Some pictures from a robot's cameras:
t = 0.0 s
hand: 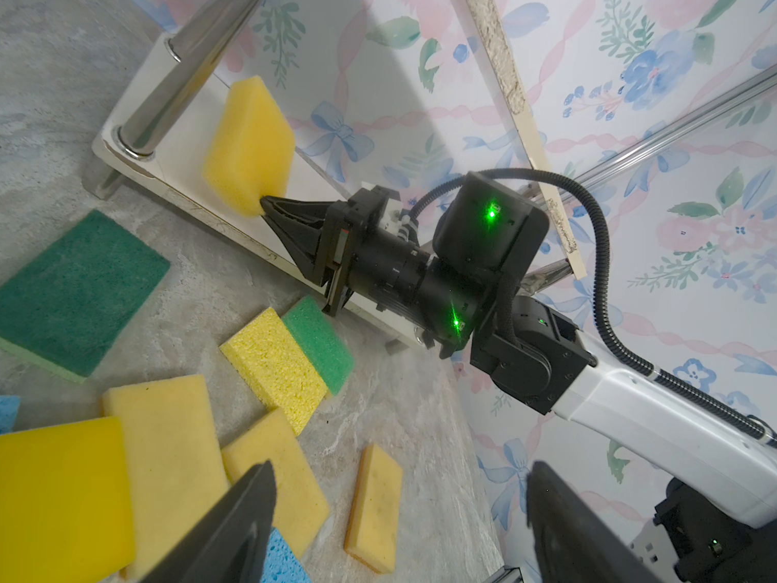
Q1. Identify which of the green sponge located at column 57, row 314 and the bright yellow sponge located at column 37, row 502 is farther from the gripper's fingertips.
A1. green sponge

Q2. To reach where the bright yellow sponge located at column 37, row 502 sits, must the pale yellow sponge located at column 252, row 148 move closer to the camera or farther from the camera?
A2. closer

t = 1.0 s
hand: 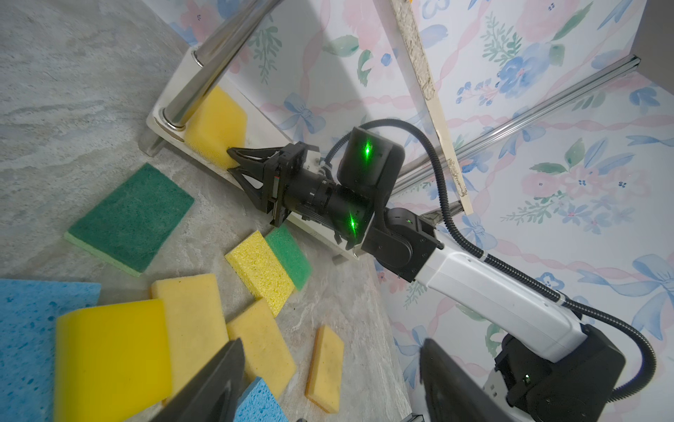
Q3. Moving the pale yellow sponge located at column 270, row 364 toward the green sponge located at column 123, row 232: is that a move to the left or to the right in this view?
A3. left

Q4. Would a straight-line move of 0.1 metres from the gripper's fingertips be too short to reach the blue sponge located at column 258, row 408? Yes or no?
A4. Yes

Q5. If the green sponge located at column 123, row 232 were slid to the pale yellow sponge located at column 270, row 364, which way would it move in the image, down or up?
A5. down

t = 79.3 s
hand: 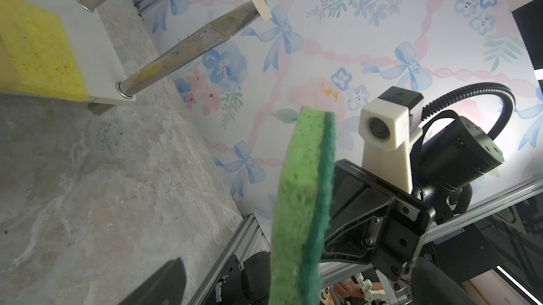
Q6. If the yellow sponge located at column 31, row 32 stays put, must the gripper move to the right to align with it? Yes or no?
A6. No

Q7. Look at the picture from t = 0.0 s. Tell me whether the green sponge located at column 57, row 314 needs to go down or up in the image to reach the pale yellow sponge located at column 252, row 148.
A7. up

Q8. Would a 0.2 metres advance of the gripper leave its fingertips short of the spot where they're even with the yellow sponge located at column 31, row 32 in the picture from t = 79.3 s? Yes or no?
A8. Yes

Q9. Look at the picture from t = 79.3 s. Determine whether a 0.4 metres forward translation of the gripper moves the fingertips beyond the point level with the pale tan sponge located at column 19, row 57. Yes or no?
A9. Yes

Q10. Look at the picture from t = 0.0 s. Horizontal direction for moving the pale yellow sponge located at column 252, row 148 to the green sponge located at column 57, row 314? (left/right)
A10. left

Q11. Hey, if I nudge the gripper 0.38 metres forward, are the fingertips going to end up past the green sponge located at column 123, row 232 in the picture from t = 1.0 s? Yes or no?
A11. Yes

